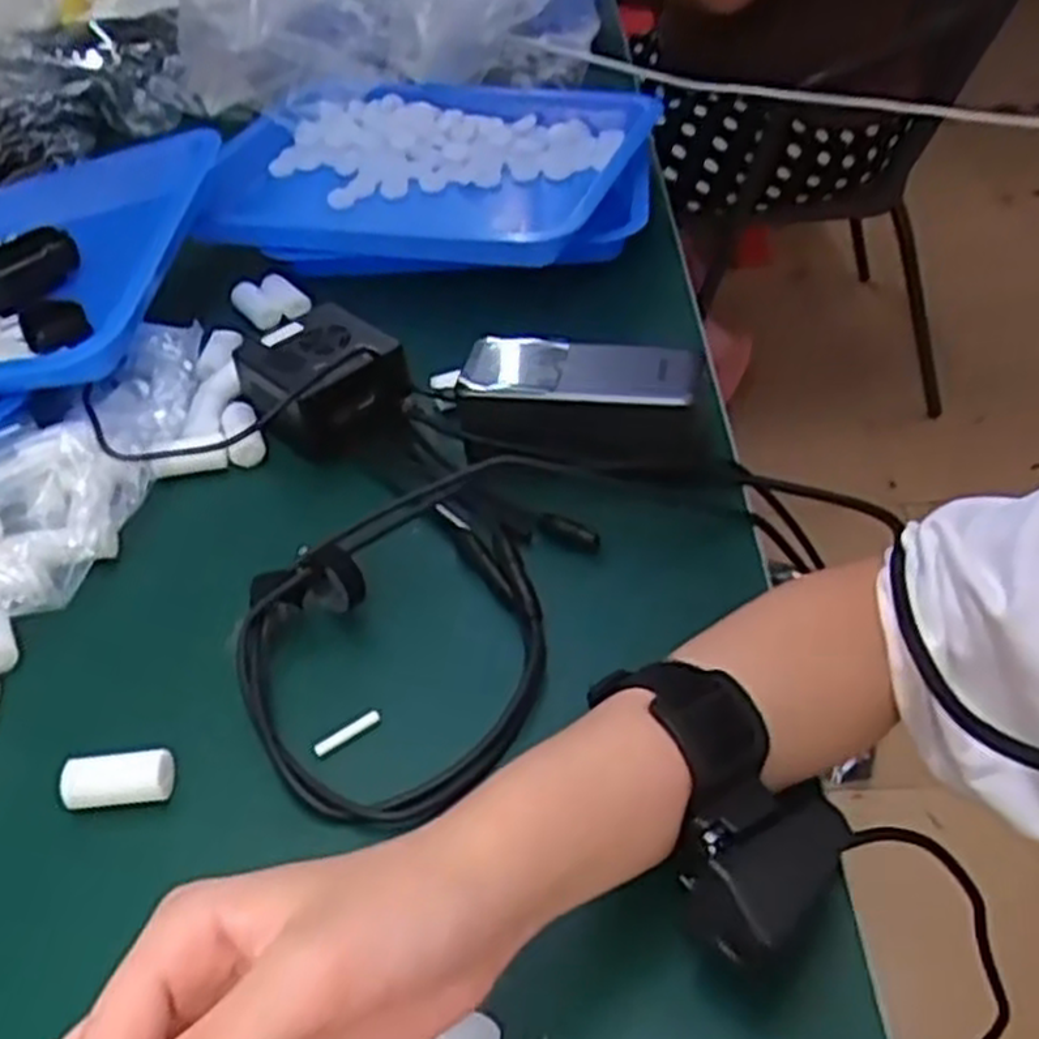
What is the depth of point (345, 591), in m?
0.454
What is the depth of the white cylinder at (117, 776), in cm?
42.2
